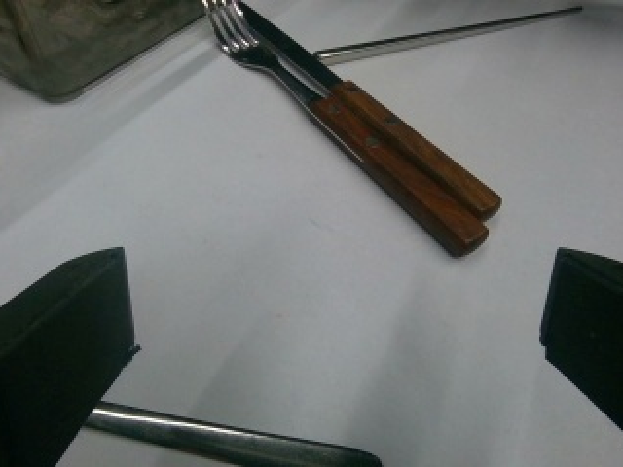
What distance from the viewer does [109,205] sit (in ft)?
0.521

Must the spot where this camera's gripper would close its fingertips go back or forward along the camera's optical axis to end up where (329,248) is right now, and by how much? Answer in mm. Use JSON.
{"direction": "forward", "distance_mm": 46}

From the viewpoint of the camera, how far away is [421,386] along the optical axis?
13.2cm

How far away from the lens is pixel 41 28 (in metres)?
0.165

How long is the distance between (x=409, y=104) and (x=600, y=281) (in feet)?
0.567

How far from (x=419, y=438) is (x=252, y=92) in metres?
0.172

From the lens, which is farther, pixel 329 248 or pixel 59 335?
pixel 329 248

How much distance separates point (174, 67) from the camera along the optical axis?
22.0 cm

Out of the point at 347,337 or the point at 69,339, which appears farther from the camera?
the point at 347,337

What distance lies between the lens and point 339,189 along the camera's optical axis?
0.589ft

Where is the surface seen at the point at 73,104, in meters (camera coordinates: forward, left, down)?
(0.191, 0.111, -0.060)

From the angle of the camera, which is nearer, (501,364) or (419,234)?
(501,364)

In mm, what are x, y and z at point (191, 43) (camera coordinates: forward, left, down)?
(235, 67, -107)

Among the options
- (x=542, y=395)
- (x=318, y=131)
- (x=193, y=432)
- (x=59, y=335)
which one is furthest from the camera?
(x=318, y=131)

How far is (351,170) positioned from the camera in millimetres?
188

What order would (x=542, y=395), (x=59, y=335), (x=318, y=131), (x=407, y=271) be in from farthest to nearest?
1. (x=318, y=131)
2. (x=407, y=271)
3. (x=542, y=395)
4. (x=59, y=335)

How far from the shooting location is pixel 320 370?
0.130 metres

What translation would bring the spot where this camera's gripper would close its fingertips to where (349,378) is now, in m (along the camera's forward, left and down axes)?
(0.016, -0.006, 0.037)

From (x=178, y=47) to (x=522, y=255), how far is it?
20.3 cm

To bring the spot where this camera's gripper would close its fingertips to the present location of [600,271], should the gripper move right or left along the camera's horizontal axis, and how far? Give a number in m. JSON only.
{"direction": "right", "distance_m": 0.043}

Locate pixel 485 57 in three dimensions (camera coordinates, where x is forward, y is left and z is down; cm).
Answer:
(27.1, -11.1, -11.2)

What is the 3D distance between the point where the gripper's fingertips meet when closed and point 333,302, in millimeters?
36

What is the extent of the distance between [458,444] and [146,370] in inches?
3.67

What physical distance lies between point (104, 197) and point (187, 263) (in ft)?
0.151

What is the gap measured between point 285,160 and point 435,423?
0.386 feet

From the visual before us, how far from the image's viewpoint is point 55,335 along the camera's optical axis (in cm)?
6.2

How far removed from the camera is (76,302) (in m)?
0.066
